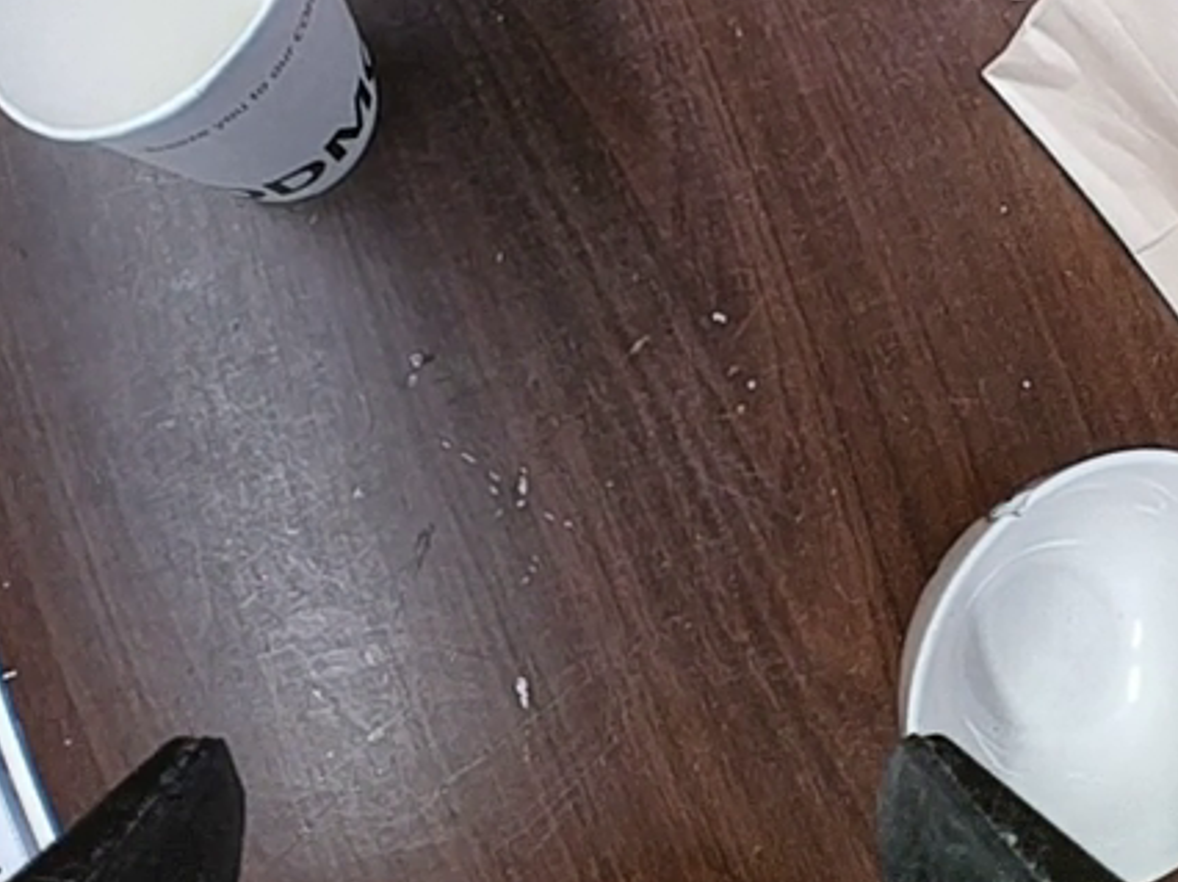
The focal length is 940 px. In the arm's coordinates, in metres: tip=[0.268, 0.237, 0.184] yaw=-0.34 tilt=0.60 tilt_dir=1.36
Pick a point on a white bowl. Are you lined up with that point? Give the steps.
White bowl: at (1110, 640)
Spot straight below the gripper: (609, 600)
Gap right in the image ≈ 0.150 m
Gap up in the image ≈ -0.022 m
Image right, in the arm's axes = (cos(yaw), sin(yaw)) = (cos(-0.34), sin(-0.34)) = (0.943, -0.333)
Image up, in the arm's axes = (-sin(yaw), cos(yaw)) = (0.333, 0.943)
Move = gap right × image right + gap up × image up = 0.150 × (0.943, -0.333) + (-0.022) × (0.333, 0.943) = (0.134, -0.071) m
Goal = tip + move = (0.268, 0.237) + (0.134, -0.071) = (0.402, 0.166) m
Length of the move = √(0.134² + (-0.071)²) = 0.152 m
Lined up (within 0.02 m)? 0.152 ≥ 0.02, so no
